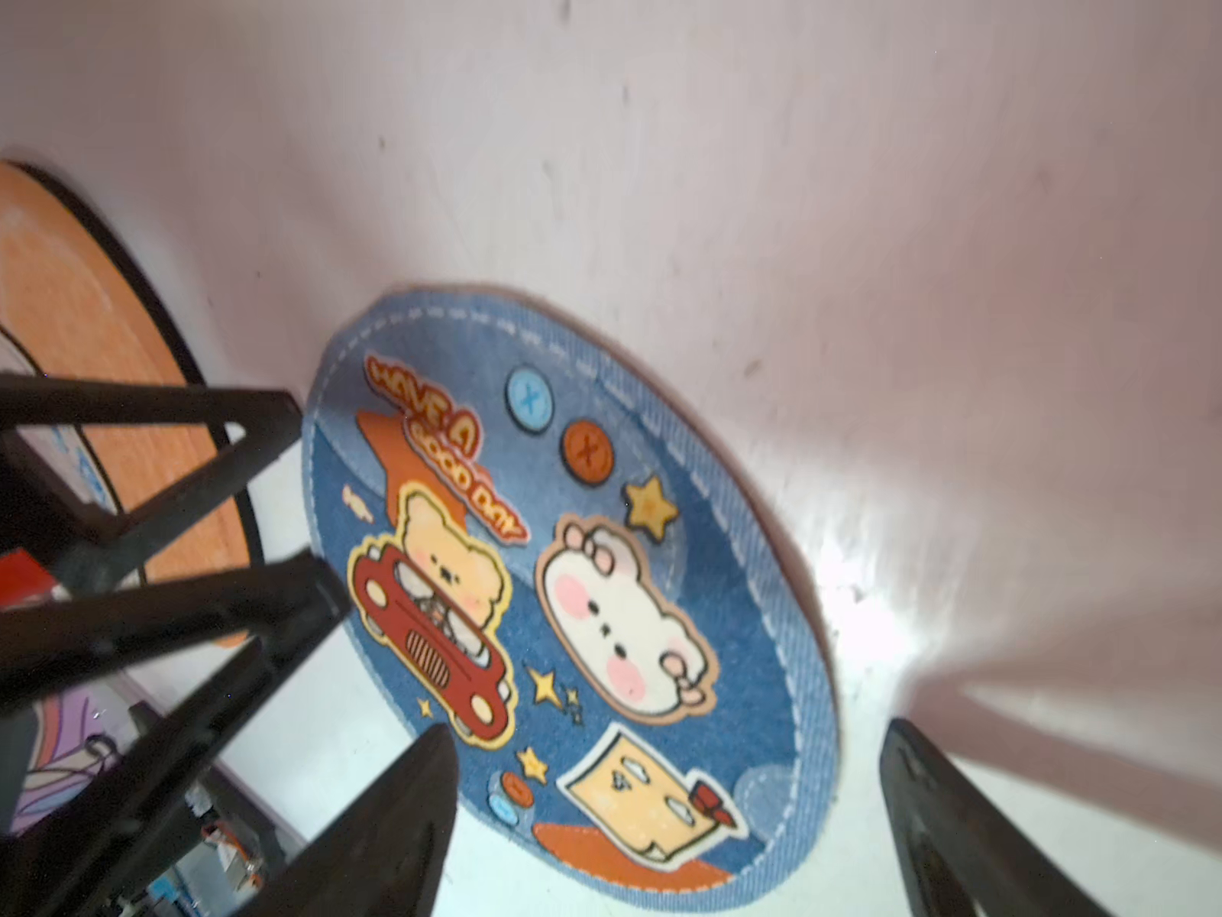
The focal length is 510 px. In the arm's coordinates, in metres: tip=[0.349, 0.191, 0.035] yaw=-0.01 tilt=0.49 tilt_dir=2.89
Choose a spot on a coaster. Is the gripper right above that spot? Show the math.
Coaster: pixel (583, 619)
Going straight down, the gripper lands at: (731, 665)
Error right in the image ≈ -0.043 m
Error up in the image ≈ -0.003 m
Image right, in the arm's axes = (cos(yaw), sin(yaw)) = (cos(-0.01), sin(-0.01)) = (1.000, -0.010)
Image up, in the arm's axes = (-sin(yaw), cos(yaw)) = (0.010, 1.000)
Move = error right · image right + error up · image up = -0.043 · (1.000, -0.010) + (-0.003) · (0.010, 1.000) = (-0.043, -0.003) m
New position = tip + move = (0.349, 0.191) + (-0.043, -0.003) = (0.306, 0.188) m
Distance to move = √((-0.043)² + (-0.003)²) = 0.043 m
Lined up (within 0.02 m)? 0.043 ≥ 0.02, so no
